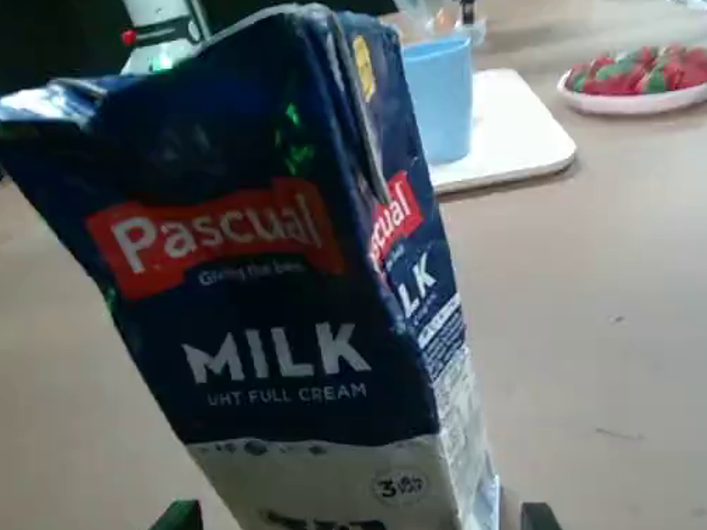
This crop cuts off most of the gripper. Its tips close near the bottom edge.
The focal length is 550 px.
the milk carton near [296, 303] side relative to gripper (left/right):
Left.
